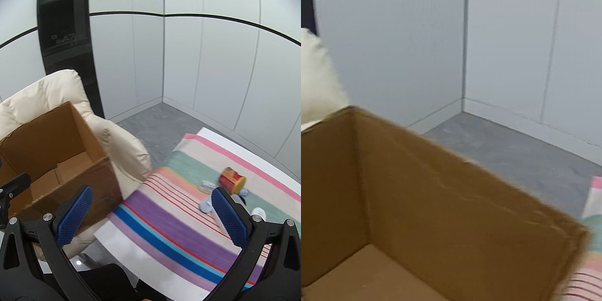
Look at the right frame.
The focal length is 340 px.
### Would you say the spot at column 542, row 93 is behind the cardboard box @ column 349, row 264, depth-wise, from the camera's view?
yes

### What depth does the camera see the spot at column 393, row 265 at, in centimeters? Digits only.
43.9

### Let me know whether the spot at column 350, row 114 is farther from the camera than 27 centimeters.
yes

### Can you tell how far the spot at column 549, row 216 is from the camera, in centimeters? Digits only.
24.3

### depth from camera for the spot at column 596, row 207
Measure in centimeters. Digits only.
50.5

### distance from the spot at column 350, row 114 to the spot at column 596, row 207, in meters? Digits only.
0.394

